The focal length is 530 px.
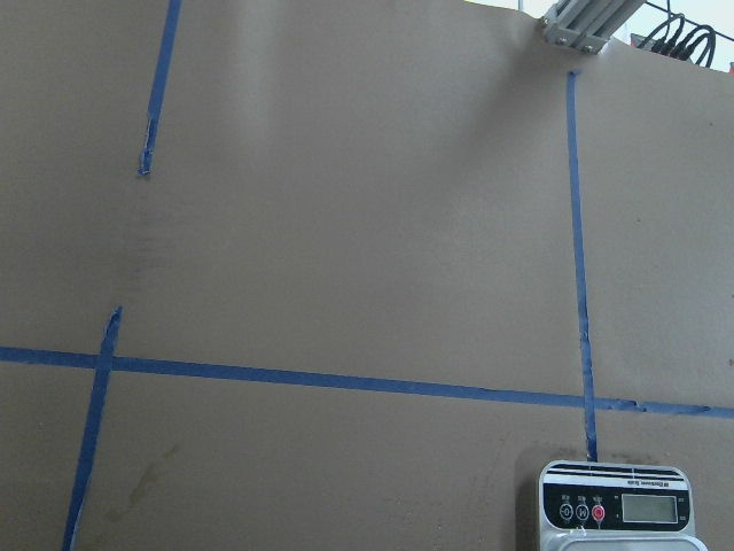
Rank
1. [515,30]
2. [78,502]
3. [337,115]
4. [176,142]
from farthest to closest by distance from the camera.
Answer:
[515,30]
[337,115]
[176,142]
[78,502]

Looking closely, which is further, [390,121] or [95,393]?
[390,121]

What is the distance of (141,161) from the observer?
425mm

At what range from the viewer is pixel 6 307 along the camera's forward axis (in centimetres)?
37.4

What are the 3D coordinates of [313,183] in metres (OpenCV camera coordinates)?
(-0.046, -0.082, 0.459)

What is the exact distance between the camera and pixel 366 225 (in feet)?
1.52

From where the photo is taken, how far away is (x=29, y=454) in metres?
0.36

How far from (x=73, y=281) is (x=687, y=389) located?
54.2cm

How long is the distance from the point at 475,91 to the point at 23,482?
1.628 feet

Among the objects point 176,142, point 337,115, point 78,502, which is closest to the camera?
point 78,502

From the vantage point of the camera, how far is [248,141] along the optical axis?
45.3 cm

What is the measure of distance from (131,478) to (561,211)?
433mm

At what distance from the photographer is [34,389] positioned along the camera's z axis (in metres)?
0.37

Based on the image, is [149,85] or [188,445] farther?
[149,85]

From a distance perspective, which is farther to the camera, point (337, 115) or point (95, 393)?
point (337, 115)

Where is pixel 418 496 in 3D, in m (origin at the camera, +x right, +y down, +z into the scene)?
(0.039, 0.169, 0.415)

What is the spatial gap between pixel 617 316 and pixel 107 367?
0.44m

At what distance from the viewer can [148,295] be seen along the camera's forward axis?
401 mm

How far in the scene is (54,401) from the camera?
0.37 metres

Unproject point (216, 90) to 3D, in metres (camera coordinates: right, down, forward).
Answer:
(-0.130, -0.162, 0.457)

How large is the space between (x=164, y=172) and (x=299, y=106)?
13.2 centimetres

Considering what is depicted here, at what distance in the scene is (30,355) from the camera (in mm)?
371

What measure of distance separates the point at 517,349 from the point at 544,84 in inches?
11.11
